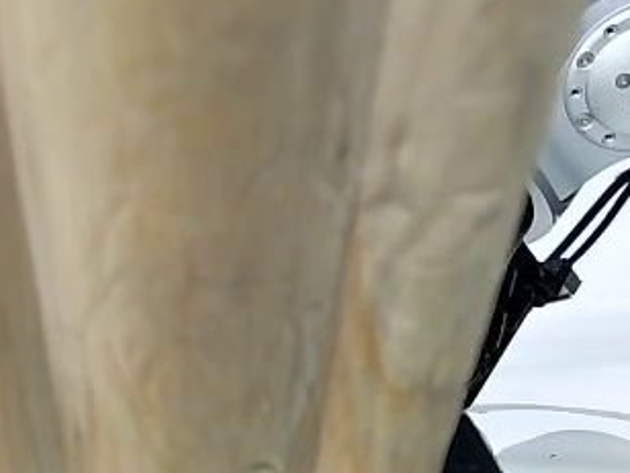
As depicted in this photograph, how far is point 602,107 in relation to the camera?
29.3 cm

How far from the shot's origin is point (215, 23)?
4.1cm

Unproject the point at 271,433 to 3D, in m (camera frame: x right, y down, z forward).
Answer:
(-0.004, 0.017, 0.052)

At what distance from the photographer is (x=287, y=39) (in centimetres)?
4.2

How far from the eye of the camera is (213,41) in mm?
41

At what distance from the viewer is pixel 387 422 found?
54 millimetres

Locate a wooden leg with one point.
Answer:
[187,201]

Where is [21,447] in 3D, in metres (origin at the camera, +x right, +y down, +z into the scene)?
(-0.026, 0.018, 0.049)

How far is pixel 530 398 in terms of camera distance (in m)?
0.356

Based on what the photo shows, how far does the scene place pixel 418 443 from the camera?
0.183 feet

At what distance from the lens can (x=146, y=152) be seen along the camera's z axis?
0.140 ft
